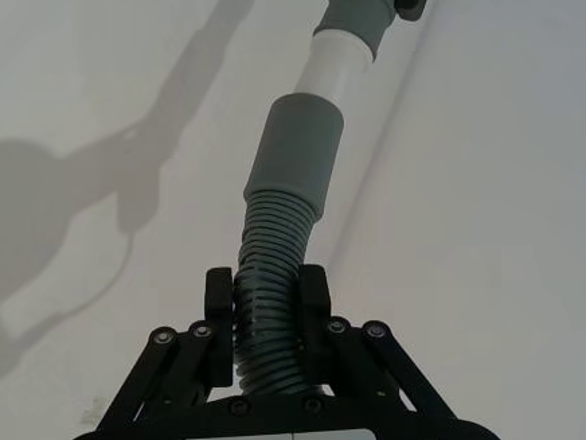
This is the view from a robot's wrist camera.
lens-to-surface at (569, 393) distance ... 449 mm
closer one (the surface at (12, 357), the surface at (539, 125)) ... The surface at (12, 357)
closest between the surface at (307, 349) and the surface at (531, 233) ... The surface at (307, 349)
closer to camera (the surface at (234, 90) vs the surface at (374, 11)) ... The surface at (374, 11)
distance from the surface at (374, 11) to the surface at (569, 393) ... 389 mm
